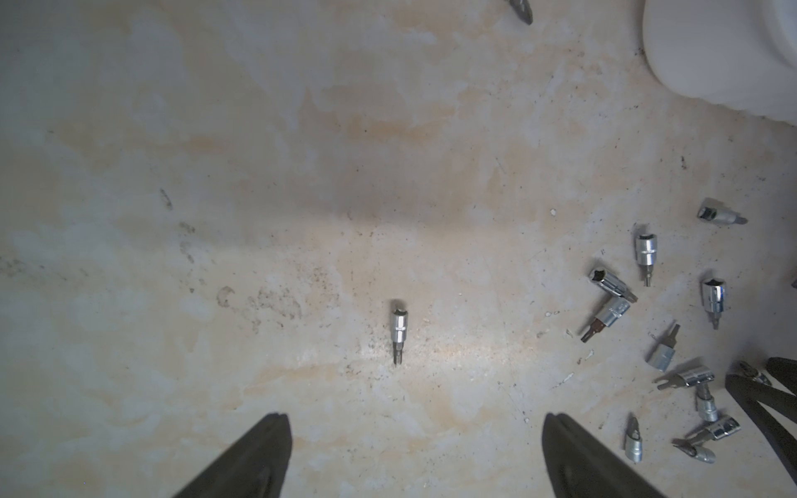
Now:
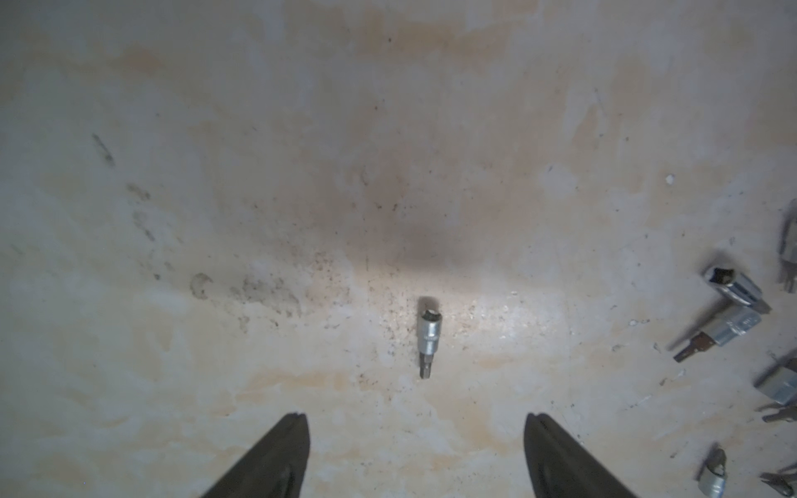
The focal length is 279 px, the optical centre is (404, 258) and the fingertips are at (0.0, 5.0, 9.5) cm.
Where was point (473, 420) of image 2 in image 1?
[439, 402]
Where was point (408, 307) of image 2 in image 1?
[383, 308]
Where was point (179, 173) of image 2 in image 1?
[218, 213]
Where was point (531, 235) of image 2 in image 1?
[467, 251]
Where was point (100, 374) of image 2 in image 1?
[130, 375]
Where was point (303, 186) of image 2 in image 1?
[307, 221]
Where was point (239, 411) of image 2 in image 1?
[245, 405]
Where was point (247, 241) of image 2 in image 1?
[264, 261]
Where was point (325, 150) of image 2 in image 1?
[323, 197]
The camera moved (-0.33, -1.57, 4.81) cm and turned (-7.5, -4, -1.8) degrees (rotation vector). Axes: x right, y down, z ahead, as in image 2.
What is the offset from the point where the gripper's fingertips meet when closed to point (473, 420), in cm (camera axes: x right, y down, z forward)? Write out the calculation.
Match in image 1: (439, 402)
Lens distortion: small
Corrected for the turn = (439, 402) rotated by (7.5, 4, 1.8) degrees = (453, 361)
Disparity in y = 361 - 420 = -59 px
Pixels from centre = 361 - 258 = 103 px
Depth = (focal length * move down - pixels from centre * move ahead) / disparity = (279 * (-1.57) - 103 * 4.81) / (-59) = (-438.03 - 495.43) / (-59) = -933.46 / (-59) = 15.8 cm
Right of the camera ≈ 3.9 cm
Down from the camera ≈ 8.6 cm
From the fingertips = (right, down, depth) - fingertips = (3.9, 8.6, 15.8) - (0.0, 5.0, 9.5) = (3.9, 3.6, 6.3) cm
Would closing now pinch that exact spot? no
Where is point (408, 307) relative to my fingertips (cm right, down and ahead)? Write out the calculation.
Match in image 1: (383, 308)
Lens distortion: small
Corrected for the turn = (383, 308) rotated by (7.5, 4, 1.8) degrees = (402, 270)
Disparity in y = 270 - 307 = -37 px
Pixels from centre = 270 - 258 = 12 px
Depth = (focal length * move down - pixels from centre * move ahead) / disparity = (279 * (-1.57) - 12 * 4.81) / (-37) = (-438.03 - 57.72) / (-37) = -495.75 / (-37) = 13.4 cm
Right of the camera ≈ 0.2 cm
Down from the camera ≈ 2.2 cm
From the fingertips = (right, down, depth) - fingertips = (0.2, 2.2, 13.4) - (0.0, 5.0, 9.5) = (0.2, -2.8, 3.9) cm
Would closing now pinch that exact spot? no
